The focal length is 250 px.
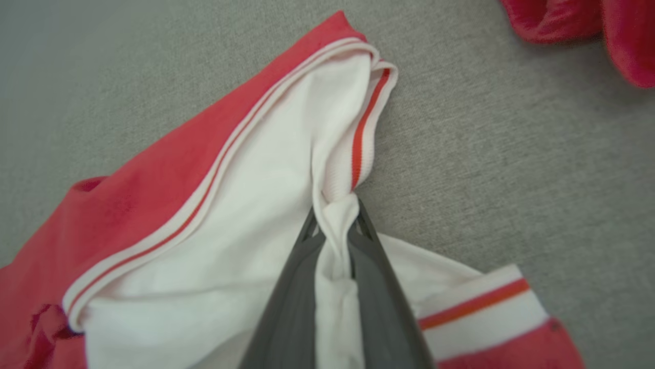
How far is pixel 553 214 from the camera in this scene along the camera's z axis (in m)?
0.090

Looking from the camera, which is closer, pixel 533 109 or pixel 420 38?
pixel 533 109

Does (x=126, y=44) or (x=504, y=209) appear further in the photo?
(x=126, y=44)

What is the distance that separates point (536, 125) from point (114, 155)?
0.234 metres

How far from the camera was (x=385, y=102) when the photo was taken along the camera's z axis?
110 millimetres

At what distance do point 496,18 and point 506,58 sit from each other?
2.2 centimetres

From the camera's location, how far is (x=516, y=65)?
10.4 centimetres

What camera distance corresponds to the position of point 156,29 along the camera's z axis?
19.0 cm

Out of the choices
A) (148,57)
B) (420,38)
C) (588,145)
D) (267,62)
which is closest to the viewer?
(588,145)

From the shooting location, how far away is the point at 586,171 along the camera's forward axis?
9.0 cm

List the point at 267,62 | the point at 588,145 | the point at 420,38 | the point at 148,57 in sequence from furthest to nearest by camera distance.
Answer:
the point at 148,57 > the point at 267,62 > the point at 420,38 > the point at 588,145

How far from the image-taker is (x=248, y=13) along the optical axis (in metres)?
0.161

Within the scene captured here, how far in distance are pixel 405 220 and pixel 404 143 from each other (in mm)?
33

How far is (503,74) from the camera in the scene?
105 millimetres

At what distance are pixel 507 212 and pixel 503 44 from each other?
7.3cm

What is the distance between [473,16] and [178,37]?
187 millimetres

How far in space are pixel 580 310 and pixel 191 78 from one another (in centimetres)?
22.1

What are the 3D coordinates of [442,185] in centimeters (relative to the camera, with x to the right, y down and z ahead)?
(4.7, 0.1, 10.3)

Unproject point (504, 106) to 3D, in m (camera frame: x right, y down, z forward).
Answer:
(0.073, -0.032, 0.102)

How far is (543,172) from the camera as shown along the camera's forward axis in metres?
0.094

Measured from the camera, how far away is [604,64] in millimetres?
94

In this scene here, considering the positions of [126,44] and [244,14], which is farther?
[126,44]

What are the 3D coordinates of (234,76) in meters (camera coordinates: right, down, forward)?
(-0.055, -0.064, 0.150)
